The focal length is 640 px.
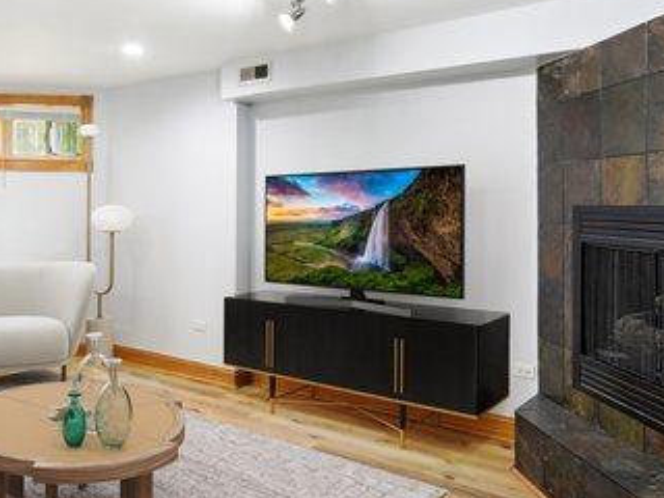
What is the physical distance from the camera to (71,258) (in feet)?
18.0

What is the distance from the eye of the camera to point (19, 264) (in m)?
4.84

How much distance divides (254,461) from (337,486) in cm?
48

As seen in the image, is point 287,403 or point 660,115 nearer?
point 660,115

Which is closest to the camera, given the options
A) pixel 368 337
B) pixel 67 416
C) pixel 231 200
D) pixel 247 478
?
pixel 67 416

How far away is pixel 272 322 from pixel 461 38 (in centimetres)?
202

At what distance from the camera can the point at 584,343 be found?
122 inches

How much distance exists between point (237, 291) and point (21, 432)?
2294 mm

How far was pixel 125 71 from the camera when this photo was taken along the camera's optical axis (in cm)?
479

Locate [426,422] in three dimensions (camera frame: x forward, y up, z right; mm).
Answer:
(3950, -1028, 553)

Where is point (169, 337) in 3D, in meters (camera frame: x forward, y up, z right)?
(5.11, -0.70, -1.32)

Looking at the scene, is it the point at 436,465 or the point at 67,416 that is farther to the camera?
the point at 436,465

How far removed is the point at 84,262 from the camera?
5189 mm

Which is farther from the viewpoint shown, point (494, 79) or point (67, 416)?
point (494, 79)

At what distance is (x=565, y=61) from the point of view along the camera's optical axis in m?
3.09

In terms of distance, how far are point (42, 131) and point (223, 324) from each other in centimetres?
247

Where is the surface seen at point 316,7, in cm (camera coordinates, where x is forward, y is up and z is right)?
(339, 130, -9)

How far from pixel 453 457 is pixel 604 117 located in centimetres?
186

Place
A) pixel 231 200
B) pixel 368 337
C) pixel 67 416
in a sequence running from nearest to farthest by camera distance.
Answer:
1. pixel 67 416
2. pixel 368 337
3. pixel 231 200

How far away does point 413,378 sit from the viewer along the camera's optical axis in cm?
351

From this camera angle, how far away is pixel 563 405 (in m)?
3.22

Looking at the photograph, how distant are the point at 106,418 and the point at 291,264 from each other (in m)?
2.12

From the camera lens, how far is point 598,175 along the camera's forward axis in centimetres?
292
